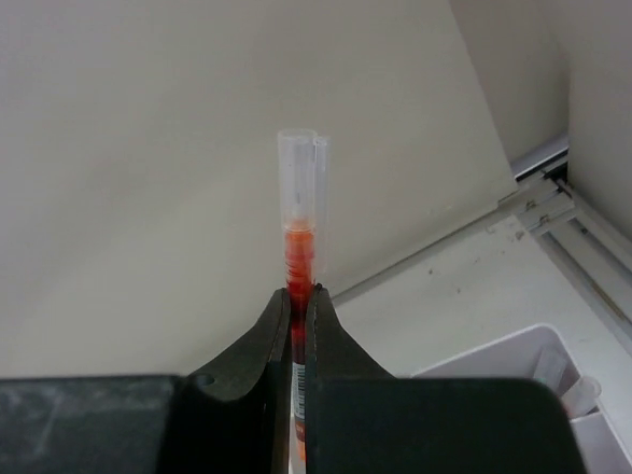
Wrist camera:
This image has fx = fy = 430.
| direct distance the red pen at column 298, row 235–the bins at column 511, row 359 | 19.5 centimetres |
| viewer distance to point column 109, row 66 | 34.4 centimetres |
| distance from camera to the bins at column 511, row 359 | 25.5 centimetres |
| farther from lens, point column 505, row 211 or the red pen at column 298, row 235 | Point column 505, row 211 |
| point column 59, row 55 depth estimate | 33.4 centimetres |
